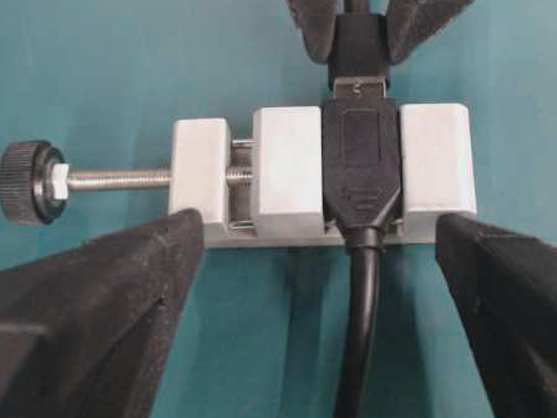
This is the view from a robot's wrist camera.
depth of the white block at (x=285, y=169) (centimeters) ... 16.6
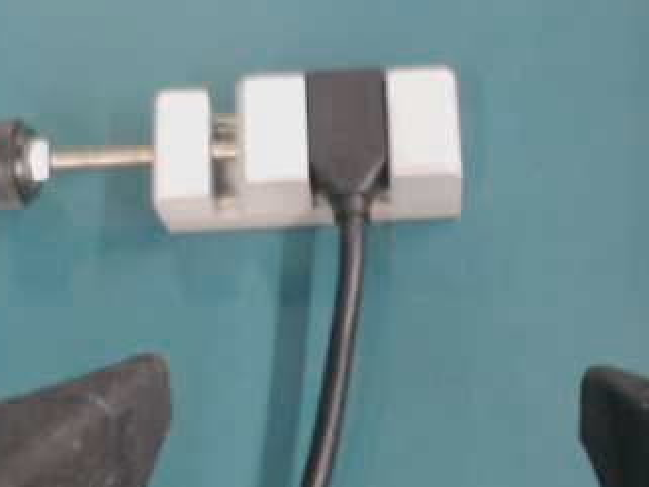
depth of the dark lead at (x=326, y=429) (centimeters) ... 25.6
